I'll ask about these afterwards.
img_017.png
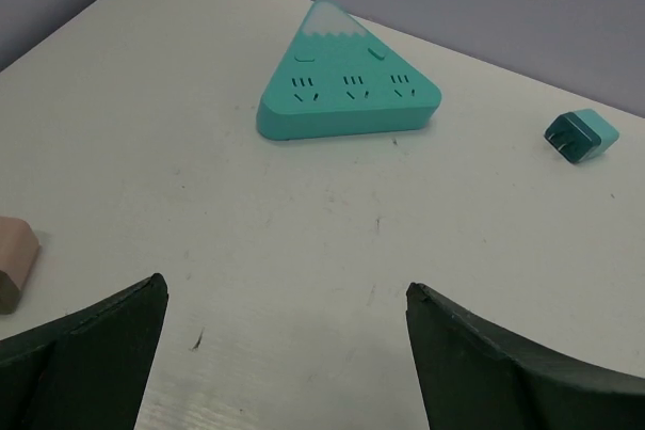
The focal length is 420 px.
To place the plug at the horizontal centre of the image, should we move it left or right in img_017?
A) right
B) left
B
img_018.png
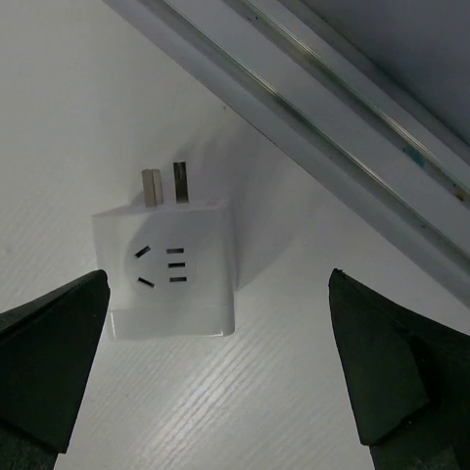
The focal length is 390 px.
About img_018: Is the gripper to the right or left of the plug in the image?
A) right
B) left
A
